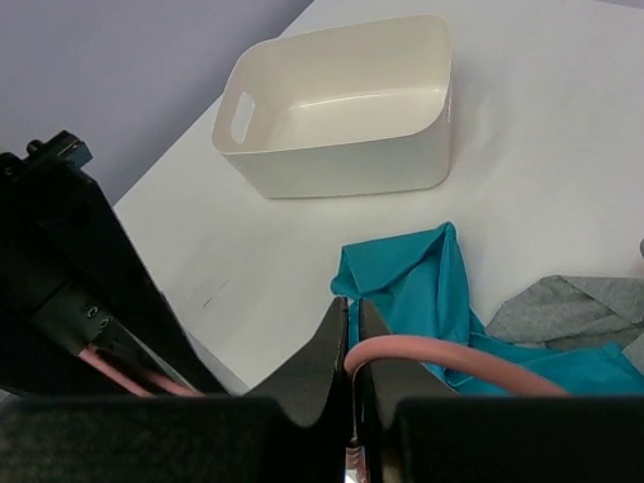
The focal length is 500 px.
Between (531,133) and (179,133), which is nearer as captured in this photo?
(531,133)

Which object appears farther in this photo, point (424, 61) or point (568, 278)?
point (424, 61)

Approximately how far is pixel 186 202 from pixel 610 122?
58.7 centimetres

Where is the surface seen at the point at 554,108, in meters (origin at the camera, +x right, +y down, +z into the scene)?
(0.296, -0.170, 0.610)

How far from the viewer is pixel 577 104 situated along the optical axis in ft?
1.97

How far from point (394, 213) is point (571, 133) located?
9.29 inches

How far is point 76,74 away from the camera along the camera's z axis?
2.386 ft

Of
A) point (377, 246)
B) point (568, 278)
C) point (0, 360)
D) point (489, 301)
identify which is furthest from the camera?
point (377, 246)

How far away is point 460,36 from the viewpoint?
0.74 metres

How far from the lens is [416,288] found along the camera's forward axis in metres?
0.51

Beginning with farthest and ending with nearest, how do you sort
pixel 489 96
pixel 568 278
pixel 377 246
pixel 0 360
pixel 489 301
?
pixel 489 96 > pixel 377 246 > pixel 489 301 > pixel 568 278 > pixel 0 360

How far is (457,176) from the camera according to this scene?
0.61m

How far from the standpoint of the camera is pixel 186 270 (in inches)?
27.32

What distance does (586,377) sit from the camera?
422 millimetres

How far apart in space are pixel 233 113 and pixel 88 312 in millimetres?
529

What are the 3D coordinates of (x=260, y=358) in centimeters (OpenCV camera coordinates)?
(-7.1, 13.6, 58.4)

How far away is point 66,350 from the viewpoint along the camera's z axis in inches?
6.84

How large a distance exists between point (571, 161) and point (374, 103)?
11.32 inches

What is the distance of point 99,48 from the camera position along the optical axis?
73.4 centimetres

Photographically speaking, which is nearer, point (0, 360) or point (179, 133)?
point (0, 360)

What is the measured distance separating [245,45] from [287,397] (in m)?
0.92

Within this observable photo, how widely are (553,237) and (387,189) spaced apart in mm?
205

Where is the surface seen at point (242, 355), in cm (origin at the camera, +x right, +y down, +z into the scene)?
(-9.3, 13.5, 59.5)
